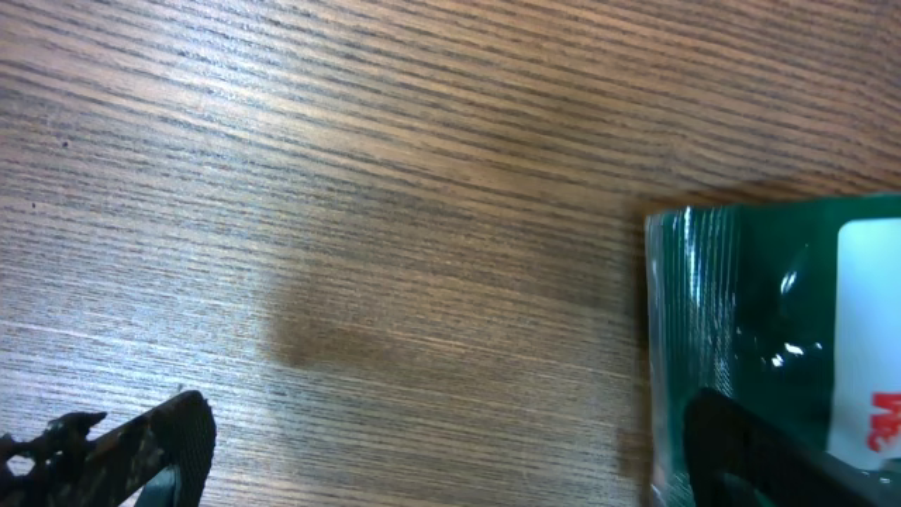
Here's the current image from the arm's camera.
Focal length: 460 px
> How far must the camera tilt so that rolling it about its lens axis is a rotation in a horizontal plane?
13 deg.
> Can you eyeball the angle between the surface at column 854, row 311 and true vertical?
65 deg.
